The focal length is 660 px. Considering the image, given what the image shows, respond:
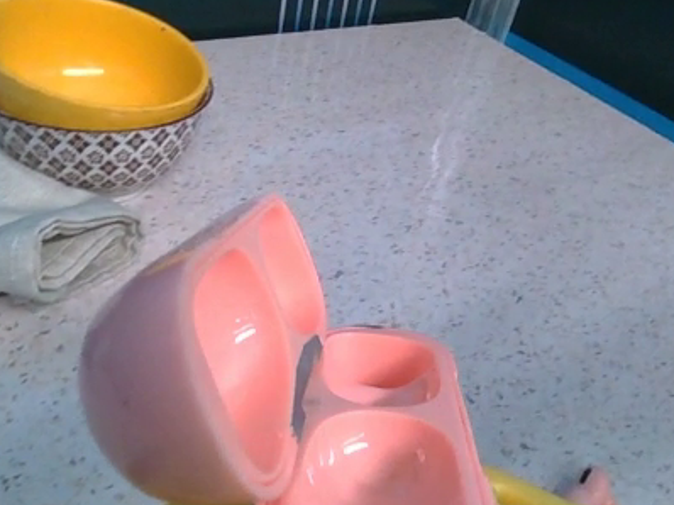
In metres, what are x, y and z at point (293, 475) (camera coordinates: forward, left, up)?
(0.063, 0.004, -0.021)

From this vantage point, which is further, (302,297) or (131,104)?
(131,104)

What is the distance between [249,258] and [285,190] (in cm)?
33.2

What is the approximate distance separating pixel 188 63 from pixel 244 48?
203mm

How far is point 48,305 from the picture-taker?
0.971 feet

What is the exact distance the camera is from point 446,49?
0.645 metres

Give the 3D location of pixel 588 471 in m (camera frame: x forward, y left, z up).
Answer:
(0.265, -0.103, -0.090)

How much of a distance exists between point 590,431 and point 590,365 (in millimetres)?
45

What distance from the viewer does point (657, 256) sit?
427 millimetres

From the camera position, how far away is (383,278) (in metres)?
0.355

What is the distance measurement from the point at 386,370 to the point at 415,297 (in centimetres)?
25.4

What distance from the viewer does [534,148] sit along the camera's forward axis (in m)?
0.515

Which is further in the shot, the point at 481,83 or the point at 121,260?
the point at 481,83

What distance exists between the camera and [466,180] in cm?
45.4

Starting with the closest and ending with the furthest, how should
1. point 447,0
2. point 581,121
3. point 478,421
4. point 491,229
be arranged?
point 478,421 < point 491,229 < point 581,121 < point 447,0

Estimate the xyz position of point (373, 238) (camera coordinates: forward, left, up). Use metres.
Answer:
(0.382, -0.021, 0.008)

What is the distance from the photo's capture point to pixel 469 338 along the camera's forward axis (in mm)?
332

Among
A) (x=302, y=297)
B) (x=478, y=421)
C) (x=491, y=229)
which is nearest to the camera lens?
(x=302, y=297)

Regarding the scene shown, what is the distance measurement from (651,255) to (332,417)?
16.17 inches

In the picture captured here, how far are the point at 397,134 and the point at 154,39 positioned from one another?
0.620 feet

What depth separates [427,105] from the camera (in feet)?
1.765

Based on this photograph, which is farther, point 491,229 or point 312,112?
point 312,112

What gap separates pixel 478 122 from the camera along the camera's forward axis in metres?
0.531
